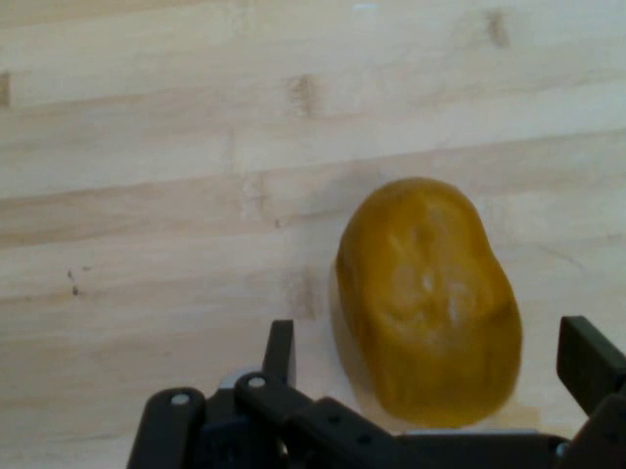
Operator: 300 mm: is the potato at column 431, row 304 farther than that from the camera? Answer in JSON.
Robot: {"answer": false}
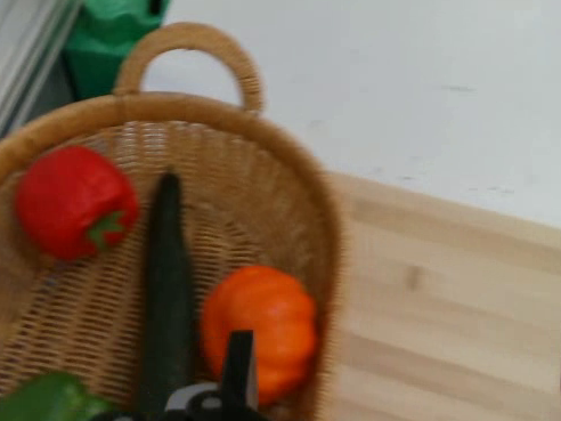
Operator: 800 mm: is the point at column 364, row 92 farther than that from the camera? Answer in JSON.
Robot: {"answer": false}
